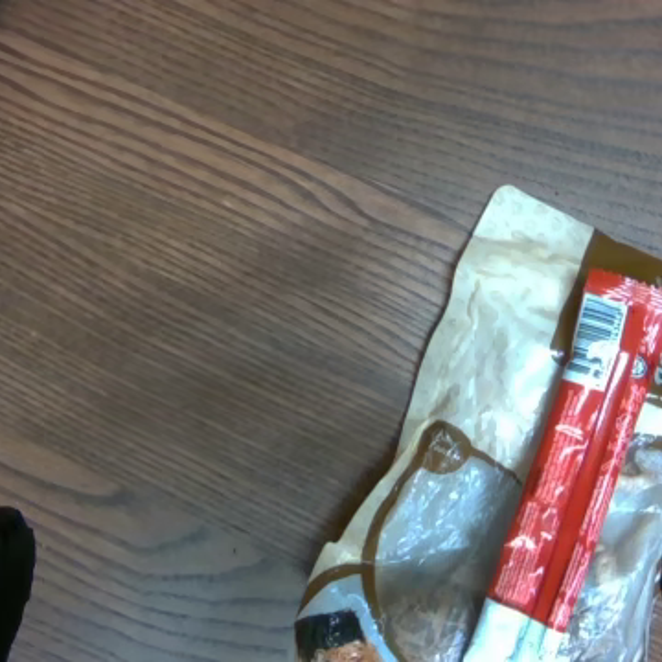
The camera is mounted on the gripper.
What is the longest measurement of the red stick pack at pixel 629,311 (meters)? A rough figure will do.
Approximately 0.12 metres.
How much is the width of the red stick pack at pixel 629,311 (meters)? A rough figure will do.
Approximately 0.03 metres.
